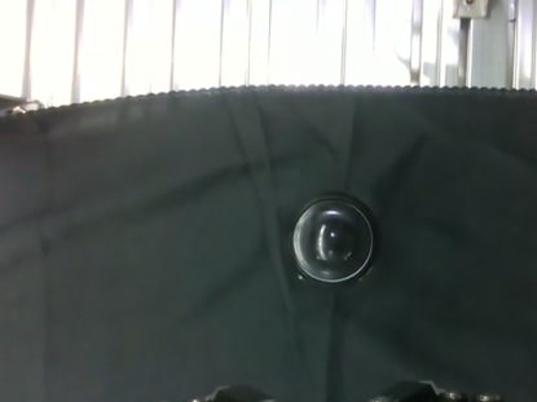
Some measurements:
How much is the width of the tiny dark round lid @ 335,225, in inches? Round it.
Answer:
2
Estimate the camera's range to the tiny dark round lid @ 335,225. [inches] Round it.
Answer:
15
